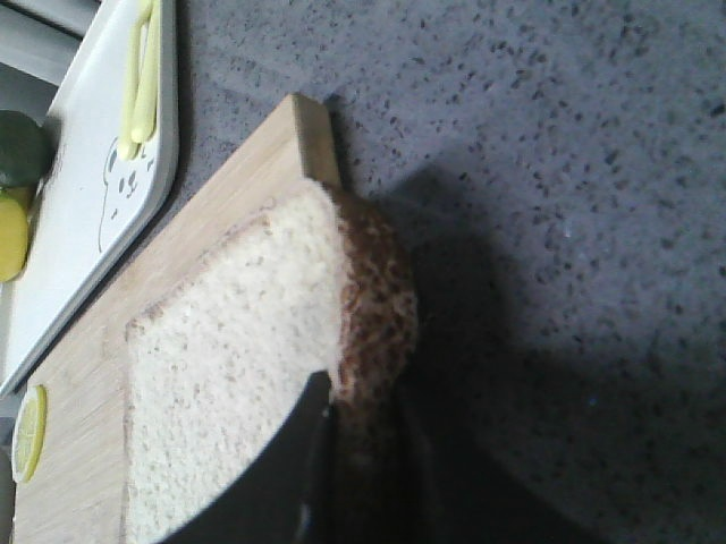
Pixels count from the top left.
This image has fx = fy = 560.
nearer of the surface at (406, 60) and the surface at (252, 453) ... surface at (252, 453)
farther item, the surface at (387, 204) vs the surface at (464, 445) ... surface at (387, 204)
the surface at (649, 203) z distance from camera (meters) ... 0.113
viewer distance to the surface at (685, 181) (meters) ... 0.109
